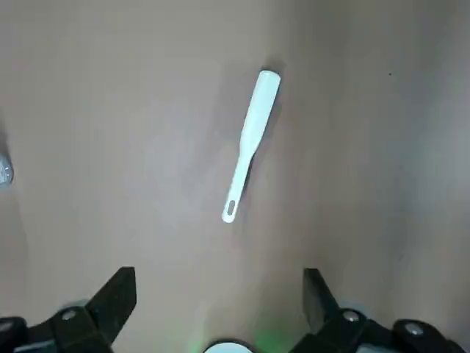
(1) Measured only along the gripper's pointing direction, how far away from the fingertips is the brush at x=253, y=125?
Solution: Approx. 0.367 m.
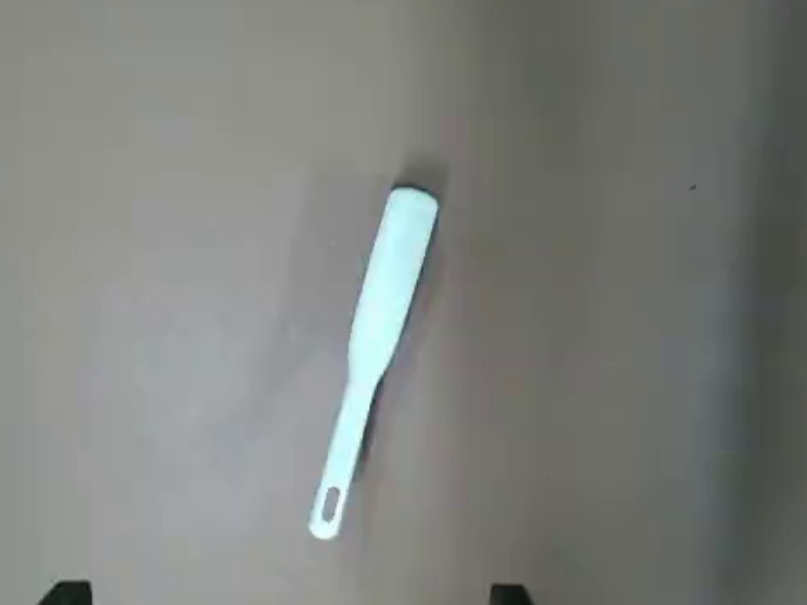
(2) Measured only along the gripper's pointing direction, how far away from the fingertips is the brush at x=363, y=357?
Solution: Approx. 0.377 m.
